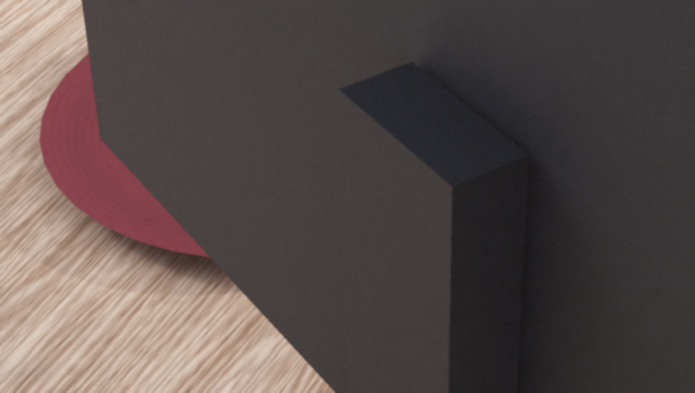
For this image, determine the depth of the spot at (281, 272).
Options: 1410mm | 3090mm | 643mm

643mm

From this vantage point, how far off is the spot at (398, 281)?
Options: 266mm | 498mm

498mm

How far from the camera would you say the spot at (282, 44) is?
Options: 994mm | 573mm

573mm

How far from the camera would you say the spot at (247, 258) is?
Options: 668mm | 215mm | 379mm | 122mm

668mm

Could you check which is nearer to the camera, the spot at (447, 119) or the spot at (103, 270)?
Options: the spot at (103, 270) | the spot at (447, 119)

the spot at (447, 119)

